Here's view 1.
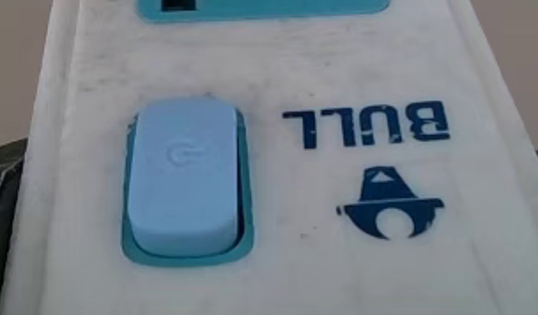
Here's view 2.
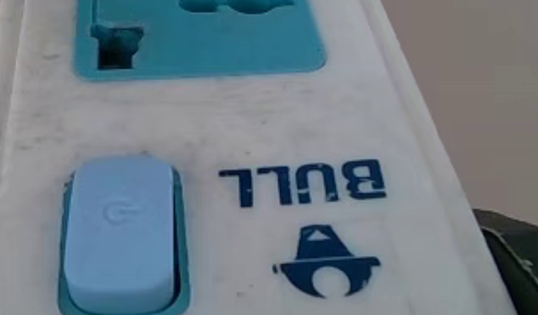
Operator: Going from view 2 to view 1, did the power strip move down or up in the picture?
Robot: up
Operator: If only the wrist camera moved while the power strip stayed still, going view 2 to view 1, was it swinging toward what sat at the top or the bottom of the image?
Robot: the bottom
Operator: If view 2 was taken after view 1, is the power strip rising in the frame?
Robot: no
